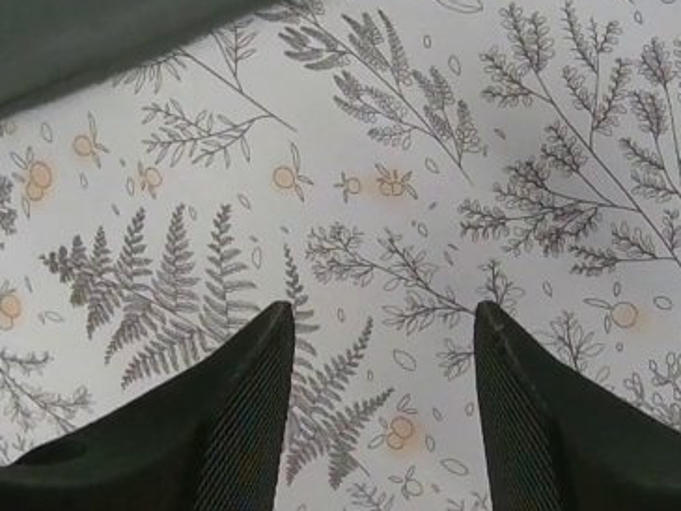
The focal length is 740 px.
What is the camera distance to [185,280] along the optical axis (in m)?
0.301

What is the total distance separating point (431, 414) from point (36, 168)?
191mm

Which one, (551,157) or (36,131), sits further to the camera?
(36,131)

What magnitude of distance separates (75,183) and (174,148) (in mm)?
48

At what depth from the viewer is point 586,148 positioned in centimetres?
24.9

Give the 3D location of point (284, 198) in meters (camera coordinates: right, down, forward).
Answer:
(-0.021, -0.022, 0.283)

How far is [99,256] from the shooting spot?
310 millimetres

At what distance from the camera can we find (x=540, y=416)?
8.6 centimetres

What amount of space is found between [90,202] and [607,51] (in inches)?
8.27

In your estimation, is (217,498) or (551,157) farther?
(551,157)

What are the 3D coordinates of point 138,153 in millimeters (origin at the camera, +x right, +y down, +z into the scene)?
(-80, -41, 298)

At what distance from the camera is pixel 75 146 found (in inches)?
12.03

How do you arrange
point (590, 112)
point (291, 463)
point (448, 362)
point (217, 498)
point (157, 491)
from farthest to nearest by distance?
point (291, 463)
point (448, 362)
point (590, 112)
point (217, 498)
point (157, 491)

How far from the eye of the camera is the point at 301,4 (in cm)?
27.0

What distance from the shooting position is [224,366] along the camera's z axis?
0.109 m

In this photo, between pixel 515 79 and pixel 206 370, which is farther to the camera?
pixel 515 79

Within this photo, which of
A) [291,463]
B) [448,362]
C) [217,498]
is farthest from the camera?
[291,463]

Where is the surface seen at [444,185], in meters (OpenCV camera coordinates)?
(0.038, -0.026, 0.265)

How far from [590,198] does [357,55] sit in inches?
3.89

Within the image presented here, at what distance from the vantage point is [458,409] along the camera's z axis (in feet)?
0.908

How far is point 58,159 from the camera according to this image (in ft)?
1.013

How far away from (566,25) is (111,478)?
228 mm

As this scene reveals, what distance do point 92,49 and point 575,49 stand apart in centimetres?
18.8
